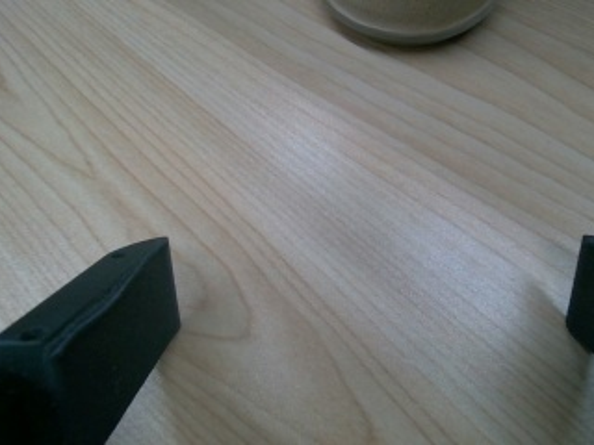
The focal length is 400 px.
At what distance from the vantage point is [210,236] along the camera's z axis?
0.10m

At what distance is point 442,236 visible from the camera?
0.10m

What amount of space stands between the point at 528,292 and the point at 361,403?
0.148 ft

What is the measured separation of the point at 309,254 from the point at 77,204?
0.197 feet

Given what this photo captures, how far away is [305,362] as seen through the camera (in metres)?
0.08

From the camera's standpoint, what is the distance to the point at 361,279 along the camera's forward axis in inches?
3.60

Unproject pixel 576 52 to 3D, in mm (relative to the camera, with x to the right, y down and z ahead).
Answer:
(89, -54, 120)

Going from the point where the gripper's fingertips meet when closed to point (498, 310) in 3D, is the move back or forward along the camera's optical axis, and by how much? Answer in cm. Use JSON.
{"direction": "back", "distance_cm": 2.5}

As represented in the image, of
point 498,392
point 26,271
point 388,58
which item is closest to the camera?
point 498,392

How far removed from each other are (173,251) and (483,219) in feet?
0.25

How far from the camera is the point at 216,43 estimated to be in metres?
0.13

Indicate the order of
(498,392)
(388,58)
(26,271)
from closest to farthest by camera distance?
1. (498,392)
2. (26,271)
3. (388,58)

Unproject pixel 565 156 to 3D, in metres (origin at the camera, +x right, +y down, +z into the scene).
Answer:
(0.073, -0.018, 0.103)

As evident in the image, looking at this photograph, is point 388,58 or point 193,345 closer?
point 193,345

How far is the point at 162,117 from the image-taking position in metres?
0.12

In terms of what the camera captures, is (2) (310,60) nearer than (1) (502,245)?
No

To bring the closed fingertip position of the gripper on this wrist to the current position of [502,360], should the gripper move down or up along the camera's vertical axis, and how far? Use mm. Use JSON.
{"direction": "down", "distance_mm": 23}

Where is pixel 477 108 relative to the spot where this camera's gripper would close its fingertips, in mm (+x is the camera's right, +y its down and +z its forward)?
(33, -40, 1)

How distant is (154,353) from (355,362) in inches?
1.53

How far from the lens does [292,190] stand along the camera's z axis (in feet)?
0.34

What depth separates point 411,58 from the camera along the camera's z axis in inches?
4.87

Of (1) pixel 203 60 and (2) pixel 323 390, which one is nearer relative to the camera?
(2) pixel 323 390

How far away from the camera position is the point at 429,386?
8.0cm

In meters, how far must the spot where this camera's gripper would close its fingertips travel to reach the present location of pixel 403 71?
0.06

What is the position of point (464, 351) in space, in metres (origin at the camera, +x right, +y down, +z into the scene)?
(0.036, 0.027, 0.082)

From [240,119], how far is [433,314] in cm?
7.3

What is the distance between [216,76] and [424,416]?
0.11 m
